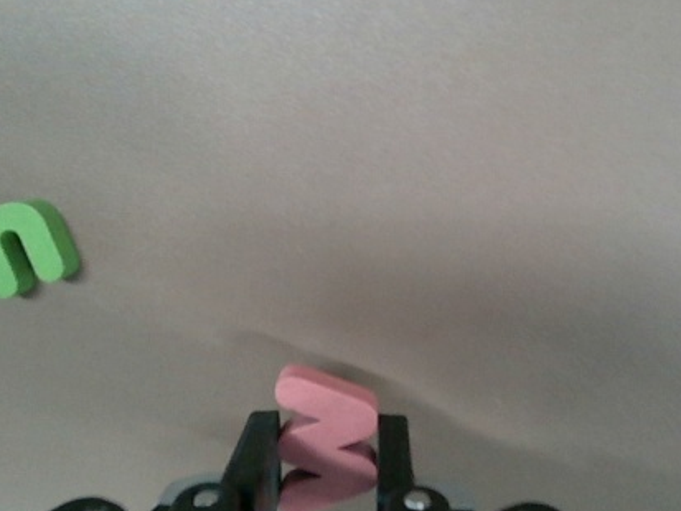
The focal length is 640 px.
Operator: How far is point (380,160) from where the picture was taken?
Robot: 167 millimeters
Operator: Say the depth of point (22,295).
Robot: 188 millimeters
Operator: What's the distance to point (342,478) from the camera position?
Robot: 155 millimeters
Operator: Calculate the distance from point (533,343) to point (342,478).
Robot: 62 millimeters
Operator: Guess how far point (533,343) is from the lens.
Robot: 173 millimeters
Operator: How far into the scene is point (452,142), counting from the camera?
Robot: 164 millimeters
